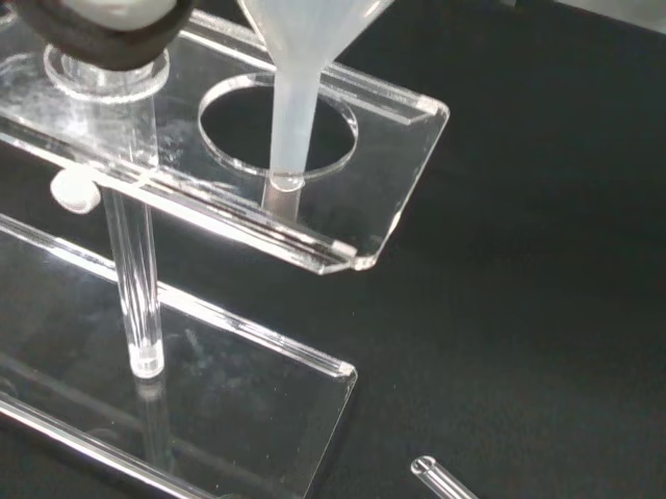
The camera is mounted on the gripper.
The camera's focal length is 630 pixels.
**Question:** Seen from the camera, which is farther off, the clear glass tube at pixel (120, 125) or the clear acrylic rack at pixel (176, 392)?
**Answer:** the clear acrylic rack

